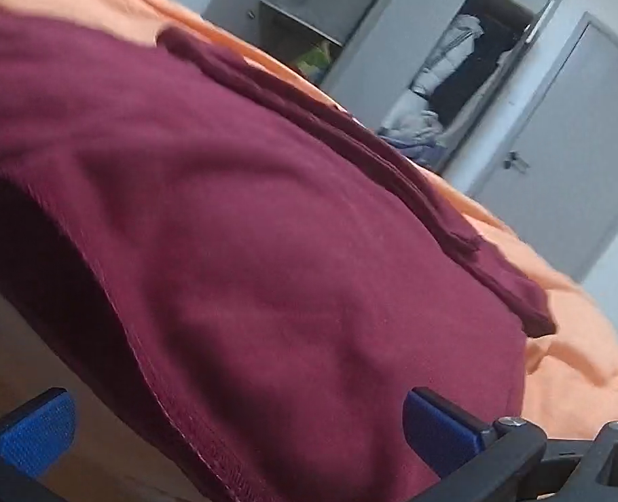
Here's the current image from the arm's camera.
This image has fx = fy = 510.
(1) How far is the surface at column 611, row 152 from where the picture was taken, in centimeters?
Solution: The depth is 266.7 centimeters.
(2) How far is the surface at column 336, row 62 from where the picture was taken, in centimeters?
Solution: The depth is 277.4 centimeters.
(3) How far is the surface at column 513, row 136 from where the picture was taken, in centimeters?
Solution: The depth is 286.9 centimeters.
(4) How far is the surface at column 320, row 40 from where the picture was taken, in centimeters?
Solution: The depth is 347.4 centimeters.
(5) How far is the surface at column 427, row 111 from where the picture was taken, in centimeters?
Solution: The depth is 307.6 centimeters.
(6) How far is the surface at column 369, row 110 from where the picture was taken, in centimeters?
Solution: The depth is 311.3 centimeters.
